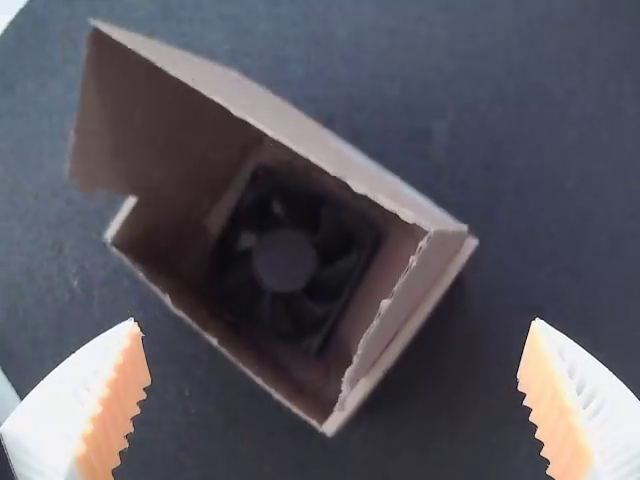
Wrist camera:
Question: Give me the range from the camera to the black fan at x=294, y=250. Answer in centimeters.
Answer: 34.8 cm

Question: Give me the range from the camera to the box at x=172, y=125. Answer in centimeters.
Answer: 29.2 cm

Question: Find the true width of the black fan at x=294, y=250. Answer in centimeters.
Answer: 9.2 cm

